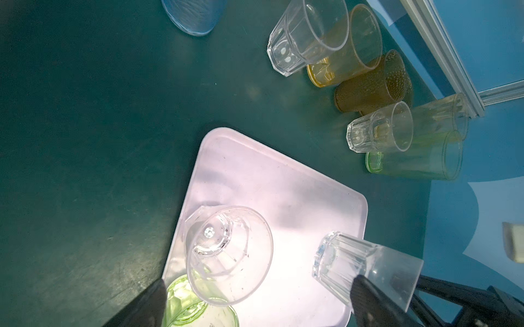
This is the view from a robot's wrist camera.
Question: How far should you strafe to line up with the tray seen at (243, 174)?
Answer: The side-to-side move that centers the gripper on the tray seen at (243, 174) is 1.9 centimeters to the left.

Question: Distance of the tray seen at (243, 174) from the lens?
Answer: The distance from the camera to the tray seen at (243, 174) is 26.2 centimeters.

